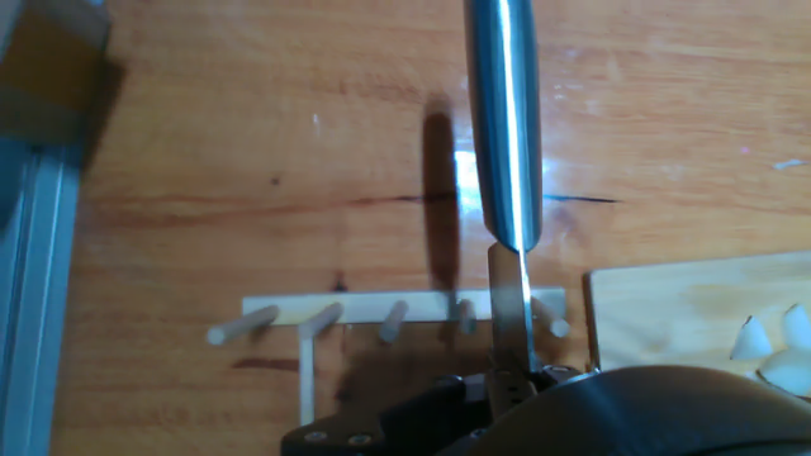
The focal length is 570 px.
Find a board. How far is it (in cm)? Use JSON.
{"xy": [672, 309], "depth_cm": 36.4}
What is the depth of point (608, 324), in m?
0.37
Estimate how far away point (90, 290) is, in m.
0.40
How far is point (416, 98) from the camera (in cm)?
39.6
